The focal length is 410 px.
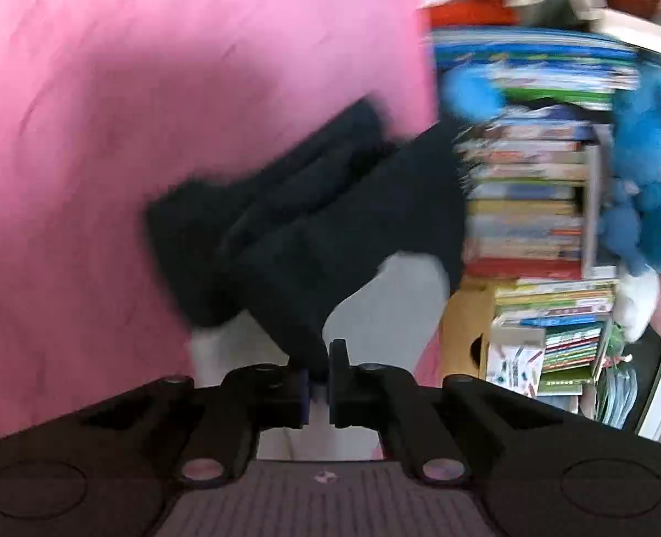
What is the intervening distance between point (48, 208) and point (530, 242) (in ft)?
1.928

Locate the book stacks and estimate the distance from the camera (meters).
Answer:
(524,202), 0.546 meters

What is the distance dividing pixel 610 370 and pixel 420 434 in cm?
80.3

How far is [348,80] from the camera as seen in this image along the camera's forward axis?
294 millimetres

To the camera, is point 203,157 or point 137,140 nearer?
point 137,140

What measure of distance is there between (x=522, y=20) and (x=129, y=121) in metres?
0.453

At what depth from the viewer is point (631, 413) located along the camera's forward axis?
0.727 meters

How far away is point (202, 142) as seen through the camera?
172 millimetres

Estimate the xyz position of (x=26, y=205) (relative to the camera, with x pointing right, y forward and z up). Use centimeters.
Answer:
(-9.7, 10.4, 1.9)

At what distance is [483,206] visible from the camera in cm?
57.5

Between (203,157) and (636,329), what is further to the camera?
(636,329)

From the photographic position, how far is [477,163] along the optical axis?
529 millimetres

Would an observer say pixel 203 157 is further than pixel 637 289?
No

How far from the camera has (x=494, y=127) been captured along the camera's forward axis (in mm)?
495

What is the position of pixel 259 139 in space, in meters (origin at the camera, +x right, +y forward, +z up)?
(-0.038, 0.208, 0.068)

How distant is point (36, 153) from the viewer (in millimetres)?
105

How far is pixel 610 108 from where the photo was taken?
0.411 metres

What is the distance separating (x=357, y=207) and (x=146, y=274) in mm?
113
